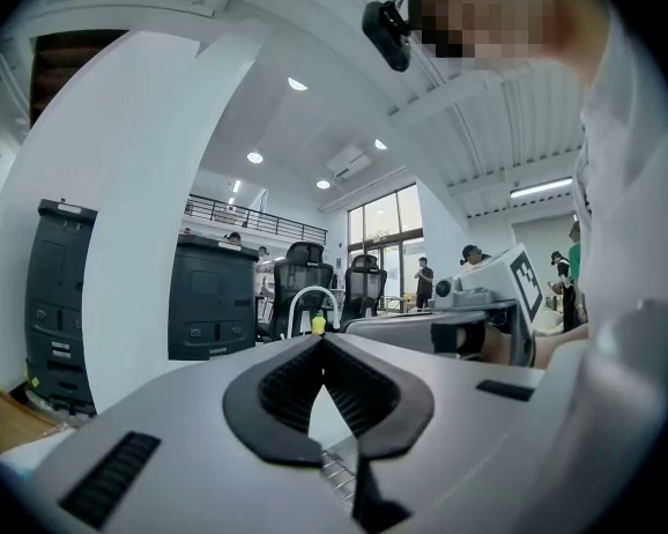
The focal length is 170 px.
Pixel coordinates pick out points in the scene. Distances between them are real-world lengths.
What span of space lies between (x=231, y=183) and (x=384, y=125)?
5.847 m

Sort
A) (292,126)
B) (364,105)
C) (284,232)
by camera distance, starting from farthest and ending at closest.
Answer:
(284,232) > (292,126) > (364,105)

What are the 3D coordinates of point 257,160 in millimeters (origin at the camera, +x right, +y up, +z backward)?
(-2461, 3450, -4703)

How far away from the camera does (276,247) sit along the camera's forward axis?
6.661 metres

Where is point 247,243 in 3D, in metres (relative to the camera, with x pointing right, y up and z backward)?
(-3.202, 0.860, -5.979)

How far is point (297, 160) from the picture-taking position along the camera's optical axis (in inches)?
191.47

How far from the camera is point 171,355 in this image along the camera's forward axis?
0.569 metres

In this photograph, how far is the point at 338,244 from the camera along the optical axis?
7.369 m

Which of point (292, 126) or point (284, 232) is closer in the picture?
point (292, 126)

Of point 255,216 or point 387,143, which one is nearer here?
point 387,143

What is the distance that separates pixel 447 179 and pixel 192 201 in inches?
276.97

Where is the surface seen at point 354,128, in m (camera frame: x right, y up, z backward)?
(0.564, 3.486, -3.647)

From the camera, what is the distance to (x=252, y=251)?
931 mm

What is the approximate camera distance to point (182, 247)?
25.84 inches

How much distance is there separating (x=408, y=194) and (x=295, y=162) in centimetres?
397.3

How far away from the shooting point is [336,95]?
3.811 ft

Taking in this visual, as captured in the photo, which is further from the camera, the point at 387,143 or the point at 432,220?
the point at 432,220

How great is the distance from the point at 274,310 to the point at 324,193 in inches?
260.81

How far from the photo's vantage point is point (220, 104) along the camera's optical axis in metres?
0.477

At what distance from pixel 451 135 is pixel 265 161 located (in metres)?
5.275

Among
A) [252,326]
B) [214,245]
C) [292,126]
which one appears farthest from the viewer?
[292,126]

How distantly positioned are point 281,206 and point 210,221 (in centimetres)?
273.3

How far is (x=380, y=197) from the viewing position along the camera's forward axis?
21.164ft
